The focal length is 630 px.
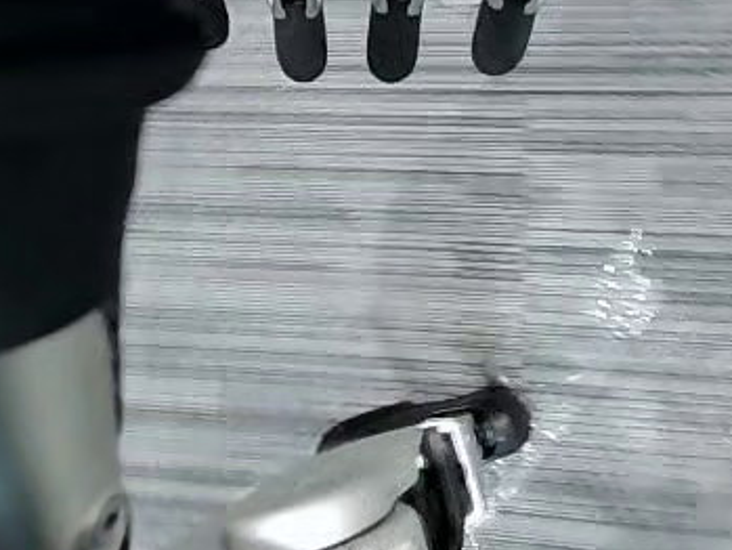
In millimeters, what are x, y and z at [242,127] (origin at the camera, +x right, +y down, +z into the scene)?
(-126, -151, 628)

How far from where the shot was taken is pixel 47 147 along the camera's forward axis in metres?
0.073

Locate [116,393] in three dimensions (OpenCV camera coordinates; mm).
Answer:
(-43, 20, 111)

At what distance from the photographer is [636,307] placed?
0.595 metres

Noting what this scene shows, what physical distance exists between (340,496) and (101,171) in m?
0.223

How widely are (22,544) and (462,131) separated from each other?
1.828 ft

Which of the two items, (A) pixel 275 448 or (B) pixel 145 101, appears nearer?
(B) pixel 145 101

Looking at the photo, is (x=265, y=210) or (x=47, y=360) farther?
(x=265, y=210)

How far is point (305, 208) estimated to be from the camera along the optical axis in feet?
2.032

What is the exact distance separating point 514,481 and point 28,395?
0.566m

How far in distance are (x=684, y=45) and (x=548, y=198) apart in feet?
0.648

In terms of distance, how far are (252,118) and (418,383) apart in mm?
307

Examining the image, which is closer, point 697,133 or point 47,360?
point 47,360

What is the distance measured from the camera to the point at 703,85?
0.596 meters

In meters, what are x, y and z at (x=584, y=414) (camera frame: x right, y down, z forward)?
(0.197, 0.125, 0.596)

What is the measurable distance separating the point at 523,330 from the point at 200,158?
1.174 ft

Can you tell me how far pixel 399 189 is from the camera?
61.3 cm

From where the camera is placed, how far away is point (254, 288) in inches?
24.43

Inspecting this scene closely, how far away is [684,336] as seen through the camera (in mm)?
591

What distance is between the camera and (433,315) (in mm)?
606

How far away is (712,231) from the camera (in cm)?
59.2
